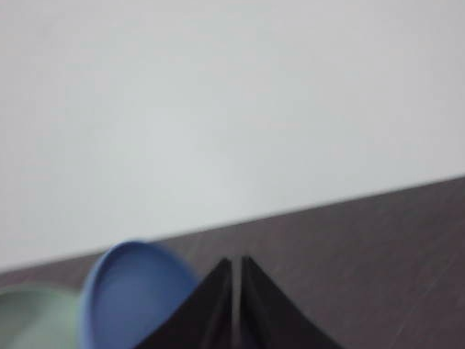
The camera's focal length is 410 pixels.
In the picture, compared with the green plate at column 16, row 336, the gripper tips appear higher.
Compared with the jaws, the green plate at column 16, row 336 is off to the left.
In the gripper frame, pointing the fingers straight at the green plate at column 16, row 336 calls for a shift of 229 mm to the left and 247 mm down.
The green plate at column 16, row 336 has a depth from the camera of 437 mm.
